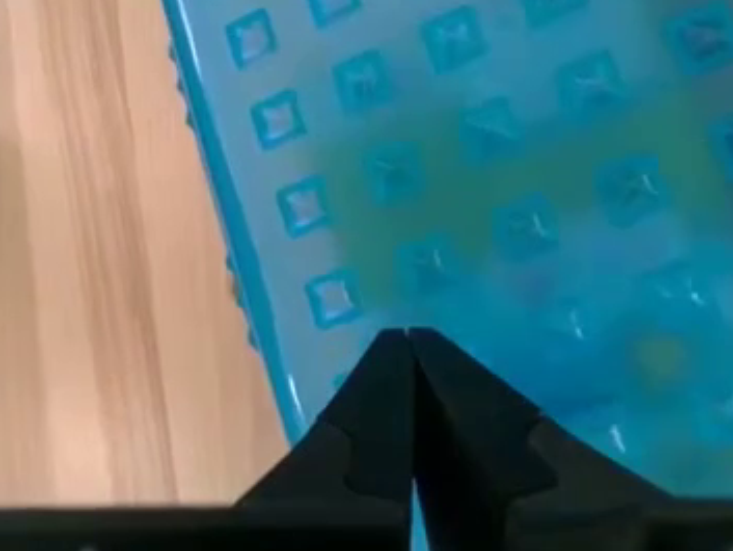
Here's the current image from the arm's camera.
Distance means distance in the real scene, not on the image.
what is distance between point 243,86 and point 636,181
Just about 0.075m.
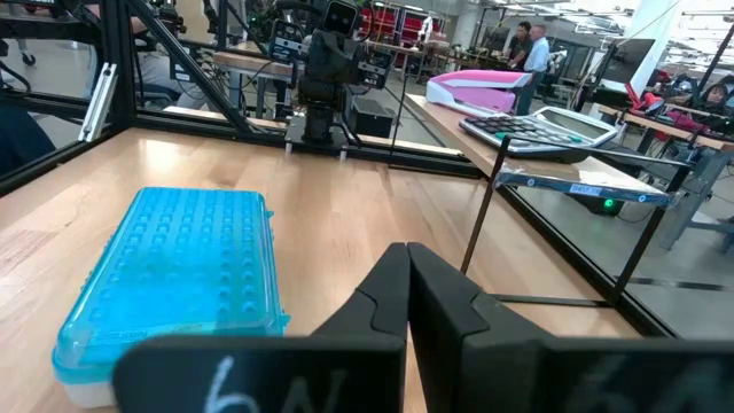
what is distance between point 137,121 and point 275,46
Just about 0.355m.
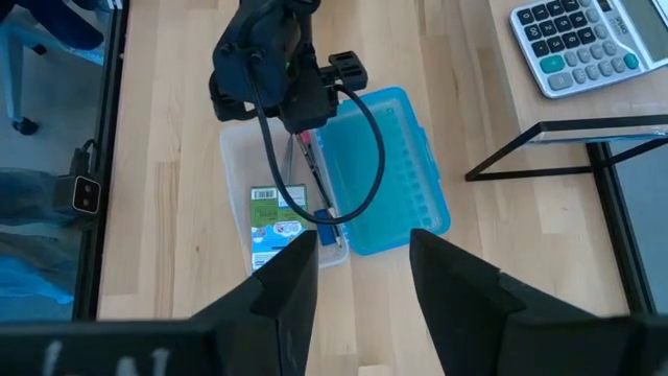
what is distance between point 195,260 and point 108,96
Just about 0.286m.
